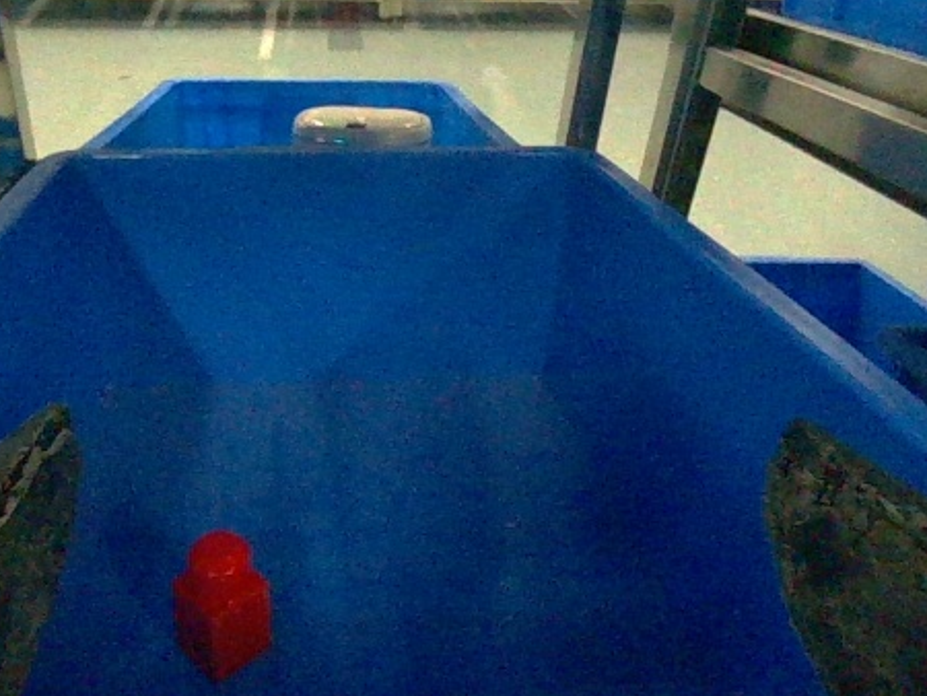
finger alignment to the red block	Left by 6.3 cm / down by 22.9 cm.
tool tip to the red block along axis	14.4 cm.
